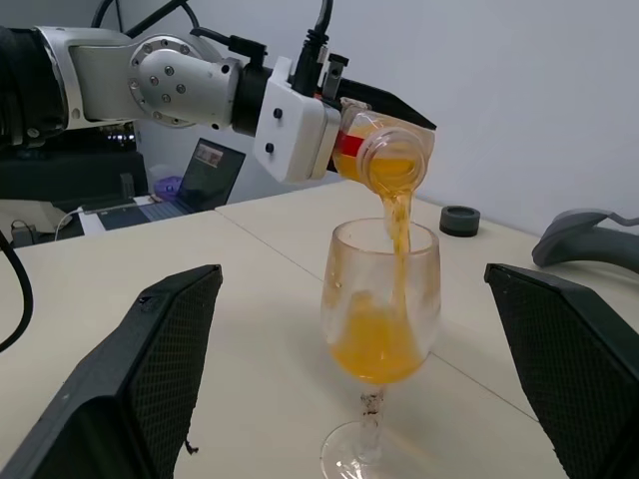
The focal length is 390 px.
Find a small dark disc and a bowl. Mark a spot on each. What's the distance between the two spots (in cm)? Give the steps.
Small dark disc: at (461, 220), depth ≈ 64.8 cm
Bowl: at (377, 349), depth ≈ 22.3 cm
Gap across the image ≈ 22.9 cm
Depth gap = 64.8 − 22.3 = 42.5 cm
Distance = √(gap across the image² + depth gap²) = √(22.9² + 42.5²) = 48.3 cm
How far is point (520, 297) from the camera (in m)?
0.087
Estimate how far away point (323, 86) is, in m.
0.234
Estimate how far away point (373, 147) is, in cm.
22.1
